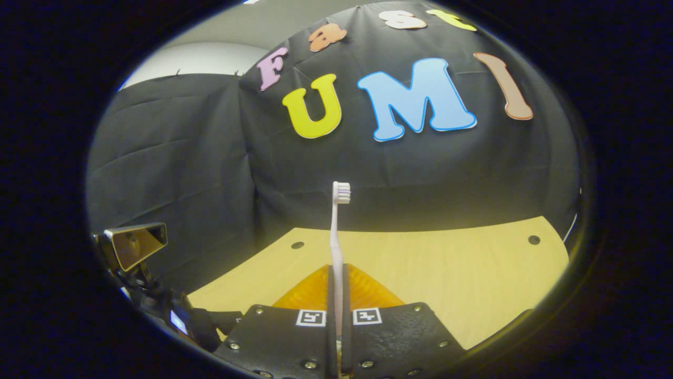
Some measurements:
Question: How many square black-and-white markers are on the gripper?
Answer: Two

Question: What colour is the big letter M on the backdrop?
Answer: Light blue

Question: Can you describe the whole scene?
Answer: A gripper with a black body and orange parts holds an upright object in front of a pale wooden table. Behind the table hangs a dark cloth decorated with colourful cut-out letters, all seen through a round fisheye view.

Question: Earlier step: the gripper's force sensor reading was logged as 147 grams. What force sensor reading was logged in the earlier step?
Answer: 147 grams

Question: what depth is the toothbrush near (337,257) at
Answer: roughly 13.1 centimetres

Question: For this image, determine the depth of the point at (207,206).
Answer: roughly 69.5 centimetres

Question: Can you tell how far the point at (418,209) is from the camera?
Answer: roughly 55.2 centimetres

